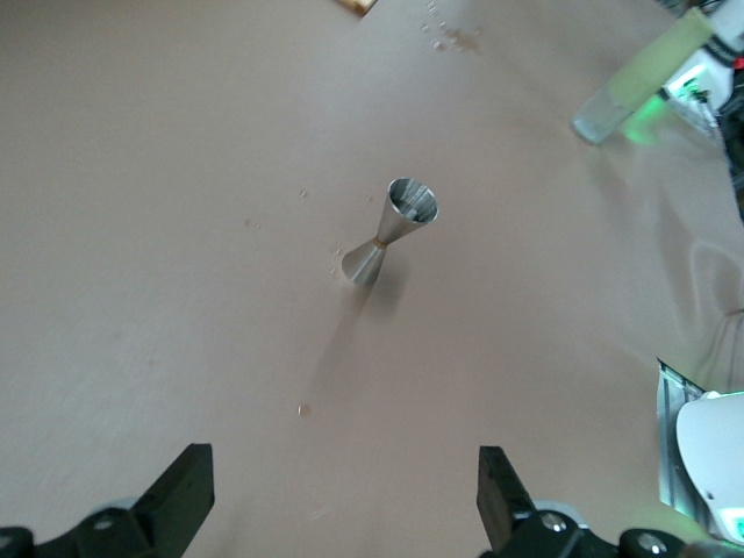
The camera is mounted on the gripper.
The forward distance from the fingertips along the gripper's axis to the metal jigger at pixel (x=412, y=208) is 9.1in.
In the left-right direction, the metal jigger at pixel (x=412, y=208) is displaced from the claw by 1.6in right.
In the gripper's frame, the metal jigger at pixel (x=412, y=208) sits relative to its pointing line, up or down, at 4.2in up.
